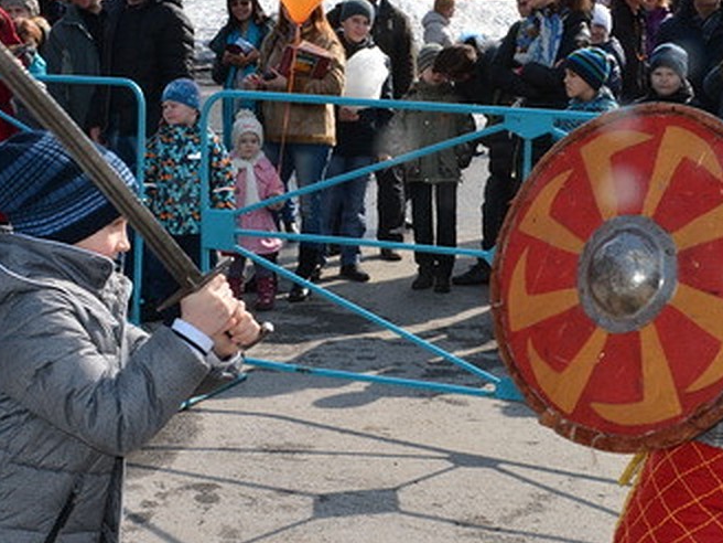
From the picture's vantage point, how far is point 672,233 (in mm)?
2569

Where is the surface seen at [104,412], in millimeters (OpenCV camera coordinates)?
(-409, 223, 2301)

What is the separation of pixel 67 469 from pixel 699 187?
121cm

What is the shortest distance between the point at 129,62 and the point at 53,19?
2360 cm

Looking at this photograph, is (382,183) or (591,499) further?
(382,183)

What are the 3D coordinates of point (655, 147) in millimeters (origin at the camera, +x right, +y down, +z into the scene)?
(542, -229, 2612)

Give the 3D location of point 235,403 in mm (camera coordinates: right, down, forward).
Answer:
(-502, 525, 5745)

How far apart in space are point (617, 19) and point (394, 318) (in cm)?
281

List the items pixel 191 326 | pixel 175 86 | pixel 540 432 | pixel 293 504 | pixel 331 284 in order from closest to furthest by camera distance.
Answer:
pixel 191 326 → pixel 293 504 → pixel 540 432 → pixel 175 86 → pixel 331 284

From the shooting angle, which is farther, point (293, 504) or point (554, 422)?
point (293, 504)

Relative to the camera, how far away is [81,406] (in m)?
2.31

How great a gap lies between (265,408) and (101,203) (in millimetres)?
3271

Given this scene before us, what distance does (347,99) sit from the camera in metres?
5.53

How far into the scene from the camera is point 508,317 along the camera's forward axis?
9.19ft

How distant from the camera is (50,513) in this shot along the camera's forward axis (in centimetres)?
243

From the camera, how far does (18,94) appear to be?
6.52 ft

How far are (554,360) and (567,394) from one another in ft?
0.23

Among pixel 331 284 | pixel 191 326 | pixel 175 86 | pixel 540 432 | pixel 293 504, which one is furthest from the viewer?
pixel 331 284

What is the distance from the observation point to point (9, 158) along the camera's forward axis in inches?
96.3

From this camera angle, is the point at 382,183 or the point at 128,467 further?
the point at 382,183

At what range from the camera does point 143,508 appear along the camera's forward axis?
4527mm

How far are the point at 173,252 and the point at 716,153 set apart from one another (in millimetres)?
984

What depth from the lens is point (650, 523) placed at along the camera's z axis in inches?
105
